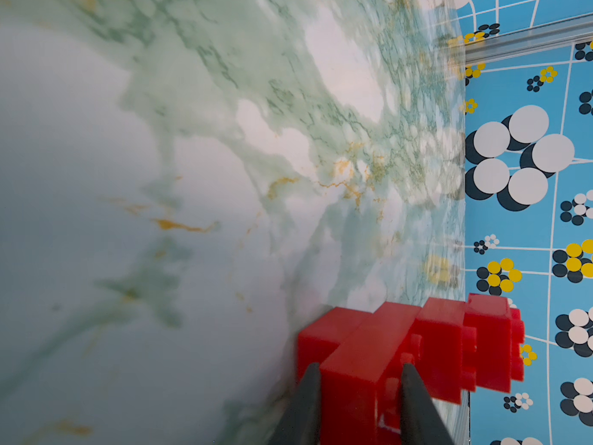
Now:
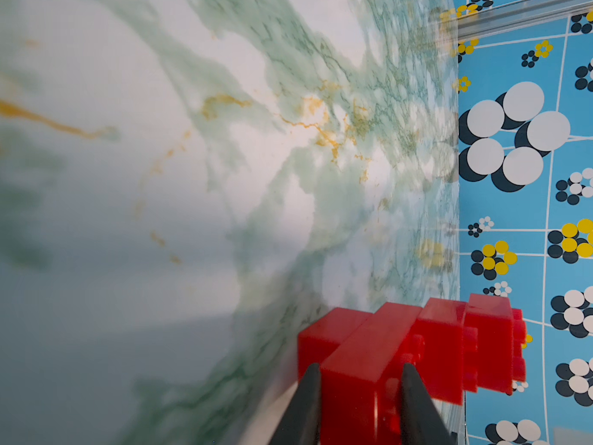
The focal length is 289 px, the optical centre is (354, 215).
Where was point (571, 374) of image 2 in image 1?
[576, 393]
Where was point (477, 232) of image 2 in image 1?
[483, 249]
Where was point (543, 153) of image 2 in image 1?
[548, 174]
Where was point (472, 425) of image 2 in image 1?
[476, 442]
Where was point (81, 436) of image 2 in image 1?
[195, 442]
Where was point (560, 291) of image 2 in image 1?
[564, 310]
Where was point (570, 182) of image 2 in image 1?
[574, 203]
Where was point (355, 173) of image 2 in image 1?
[373, 214]
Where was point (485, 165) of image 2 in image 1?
[491, 184]
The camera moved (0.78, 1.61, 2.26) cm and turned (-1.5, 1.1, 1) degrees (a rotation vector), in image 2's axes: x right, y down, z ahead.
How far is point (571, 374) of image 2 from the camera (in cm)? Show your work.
Same point in image 1: (576, 393)
Lens distortion: small, but non-square pixels can throw off triangulation
Depth by eye ~ 60.2 cm
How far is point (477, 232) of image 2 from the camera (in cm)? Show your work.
Same point in image 1: (483, 249)
Lens distortion: small
With the camera's turn undone = (483, 249) rotated by (1.5, -1.1, -1) degrees = (477, 239)
Parallax in y = 239 - 232 = 7 px, too small to triangulate
Depth by eye ~ 66.1 cm
